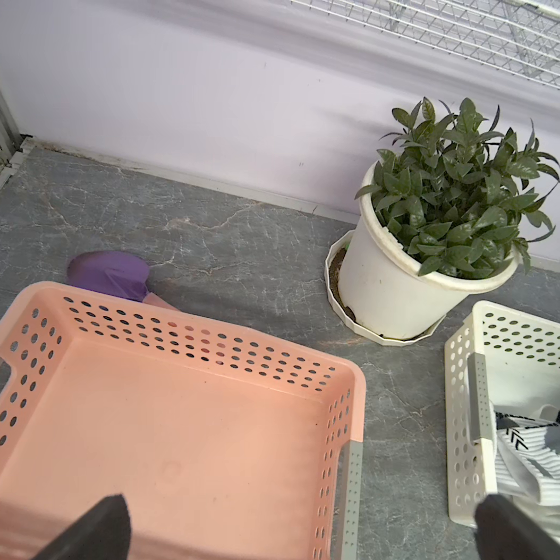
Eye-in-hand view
Would taping a card over the left half of the image leave the plant pot located at column 398, row 302 mostly uncovered?
Answer:
yes
Scanning sideways across the image, starting from which edge, left or right, would the pink basket located at column 161, row 406 turn up later?
Answer:
right
To get the pink basket located at column 161, row 406 out of the picture by the shortest sideways route, do I slide it right or left?
Answer:
left
